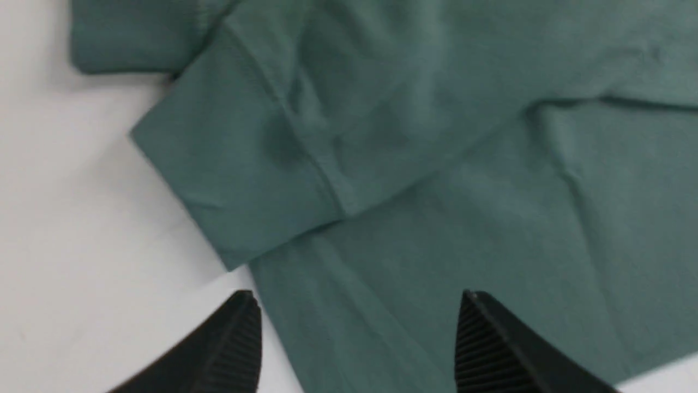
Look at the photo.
Q1. closer to camera: the spot at (470, 263) or the spot at (528, 369)?
A1. The spot at (528, 369)

Q2. From this vantage point, how far off is the spot at (446, 185)? Round it.
A2. 0.23 metres

Q3. Give the depth of the spot at (357, 40) relative to the camera. Round it.
A3. 0.22 metres

Q4. What's the range from the camera to the spot at (115, 112)? Round it.
A4. 0.22 metres

